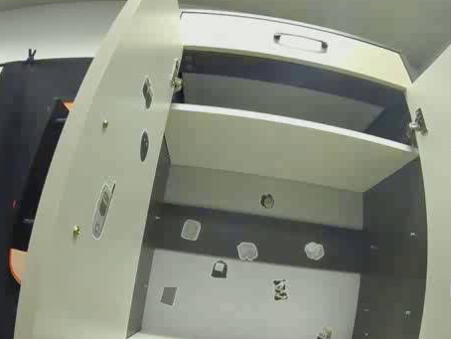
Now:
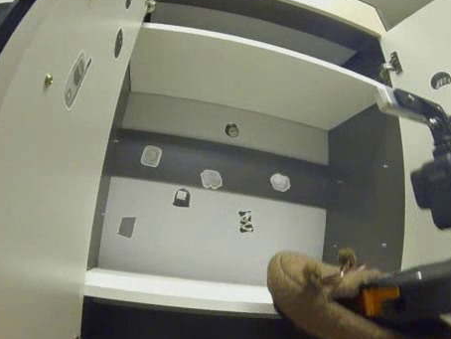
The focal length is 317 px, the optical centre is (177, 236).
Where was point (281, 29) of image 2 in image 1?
[308, 94]
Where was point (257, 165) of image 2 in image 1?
[292, 234]
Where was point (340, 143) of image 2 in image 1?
[374, 206]
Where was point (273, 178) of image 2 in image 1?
[307, 247]
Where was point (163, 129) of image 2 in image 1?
[201, 203]
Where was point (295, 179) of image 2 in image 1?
[329, 246]
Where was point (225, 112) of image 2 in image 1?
[261, 183]
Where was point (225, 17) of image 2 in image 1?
[254, 86]
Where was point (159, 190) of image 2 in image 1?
[198, 262]
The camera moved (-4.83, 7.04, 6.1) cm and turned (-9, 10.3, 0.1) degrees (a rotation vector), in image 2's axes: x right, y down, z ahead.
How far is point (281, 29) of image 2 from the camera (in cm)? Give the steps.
In image 1: (308, 94)
Lens distortion: too large to triangulate
Depth by eye ≈ 61.2 cm
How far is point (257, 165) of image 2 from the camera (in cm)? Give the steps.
In image 1: (292, 234)
Lens distortion: too large to triangulate
Depth by eye ≈ 79.2 cm
